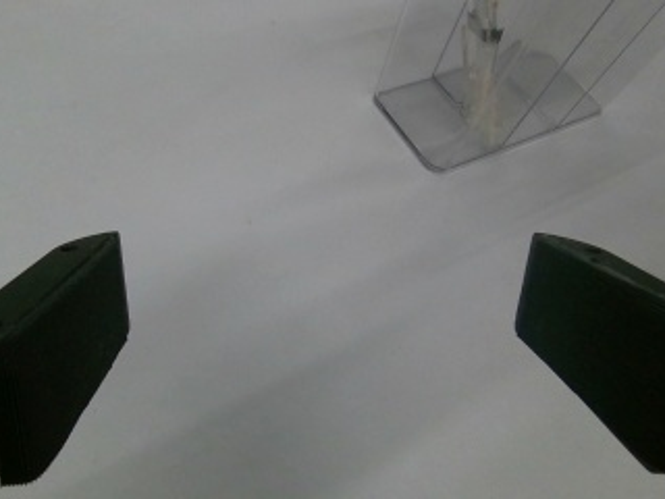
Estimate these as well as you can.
- holder position in the image: column 520, row 109
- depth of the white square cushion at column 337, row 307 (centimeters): not in frame
